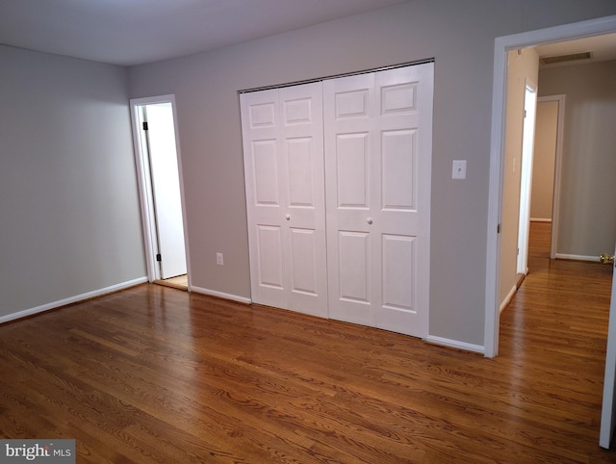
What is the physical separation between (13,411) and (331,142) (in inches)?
105

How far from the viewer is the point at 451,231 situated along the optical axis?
2.78 metres

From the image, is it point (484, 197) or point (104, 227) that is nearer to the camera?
point (484, 197)

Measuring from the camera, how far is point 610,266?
15.8 ft

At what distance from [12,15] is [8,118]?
110 centimetres

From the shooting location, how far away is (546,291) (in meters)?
4.02

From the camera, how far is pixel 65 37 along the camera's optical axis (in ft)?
10.5

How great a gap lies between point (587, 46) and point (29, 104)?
17.6ft

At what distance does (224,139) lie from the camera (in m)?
3.78

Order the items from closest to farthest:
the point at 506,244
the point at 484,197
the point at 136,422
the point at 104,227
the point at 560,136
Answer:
the point at 136,422 < the point at 484,197 < the point at 506,244 < the point at 104,227 < the point at 560,136

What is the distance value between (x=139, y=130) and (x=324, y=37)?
7.95 feet

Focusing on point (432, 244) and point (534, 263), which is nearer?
point (432, 244)

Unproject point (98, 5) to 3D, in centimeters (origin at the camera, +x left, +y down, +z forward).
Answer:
(131, -142, 254)

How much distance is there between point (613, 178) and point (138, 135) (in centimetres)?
556

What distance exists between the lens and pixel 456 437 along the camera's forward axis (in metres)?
1.97

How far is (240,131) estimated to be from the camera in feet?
12.1

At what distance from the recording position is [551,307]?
359cm

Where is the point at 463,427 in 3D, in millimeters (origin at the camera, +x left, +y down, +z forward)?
(-781, 984, 2035)

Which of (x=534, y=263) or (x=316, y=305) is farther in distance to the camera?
(x=534, y=263)

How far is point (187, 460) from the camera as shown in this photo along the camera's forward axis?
1.88m

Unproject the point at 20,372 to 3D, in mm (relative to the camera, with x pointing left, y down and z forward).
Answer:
(1947, 949, 2744)

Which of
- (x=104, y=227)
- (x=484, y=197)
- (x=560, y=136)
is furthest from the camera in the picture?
(x=560, y=136)

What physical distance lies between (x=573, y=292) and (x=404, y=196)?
91.2 inches
